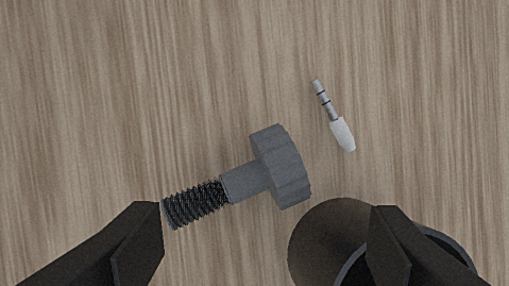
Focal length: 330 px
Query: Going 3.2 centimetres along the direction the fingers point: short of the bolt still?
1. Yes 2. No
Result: 1.
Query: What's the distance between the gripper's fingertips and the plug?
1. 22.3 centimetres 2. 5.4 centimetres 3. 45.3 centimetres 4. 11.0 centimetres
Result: 4.
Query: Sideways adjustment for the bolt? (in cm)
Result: left 1.2 centimetres
